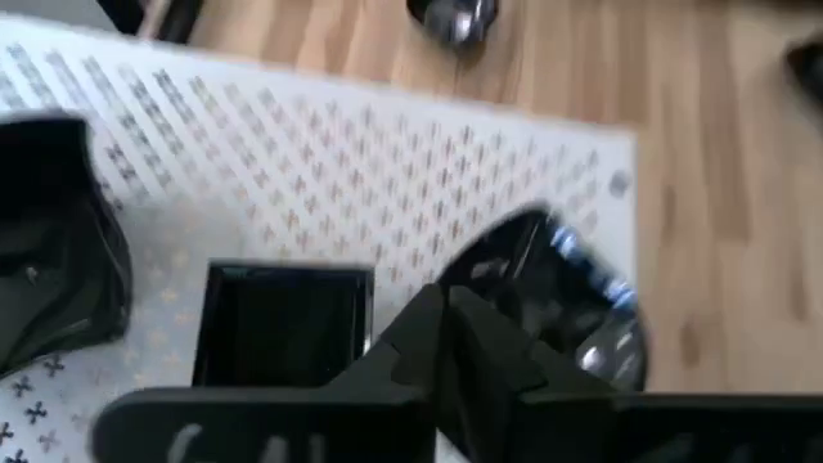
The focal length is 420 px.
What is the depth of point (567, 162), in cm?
20.3
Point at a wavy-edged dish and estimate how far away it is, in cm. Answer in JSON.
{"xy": [52, 269], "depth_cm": 14.4}
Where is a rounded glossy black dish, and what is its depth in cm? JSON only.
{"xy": [565, 296], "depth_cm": 15.5}
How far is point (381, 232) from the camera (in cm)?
18.2
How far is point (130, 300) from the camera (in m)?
0.160
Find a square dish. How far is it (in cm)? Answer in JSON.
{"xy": [284, 320], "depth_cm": 15.9}
